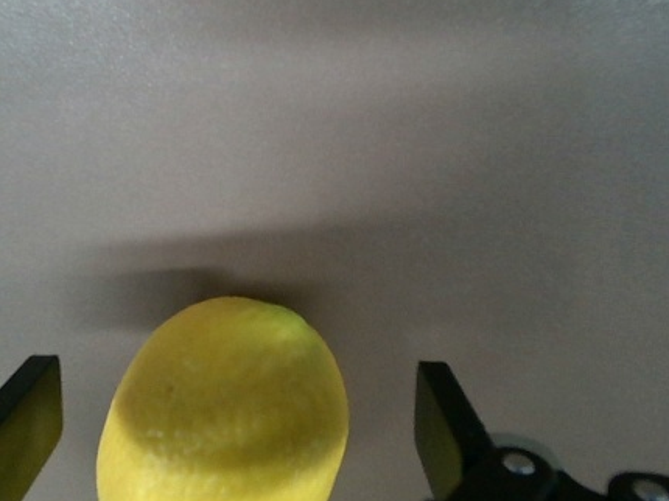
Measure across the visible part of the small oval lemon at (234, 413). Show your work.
Real span ≈ 6.0 cm
Edges: (108, 413), (349, 413)
Span in pixels = 349 − 108 = 241 px
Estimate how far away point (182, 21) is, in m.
0.168
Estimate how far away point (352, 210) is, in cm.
18.1
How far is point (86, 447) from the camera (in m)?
0.205
